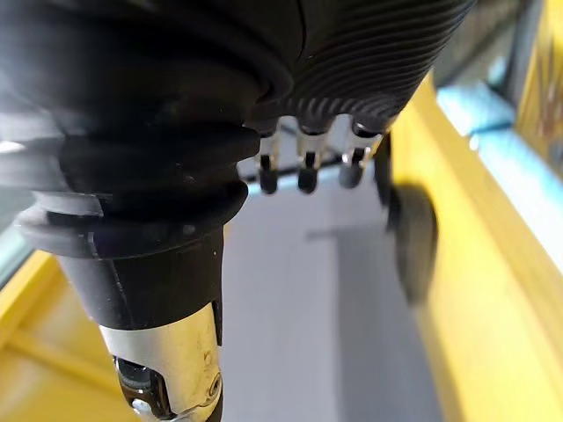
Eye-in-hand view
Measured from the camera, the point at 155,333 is 0.081 meters away.
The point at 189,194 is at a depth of 0.060 meters.
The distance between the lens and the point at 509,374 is 0.153 meters.
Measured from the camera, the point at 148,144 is 0.046 meters away.
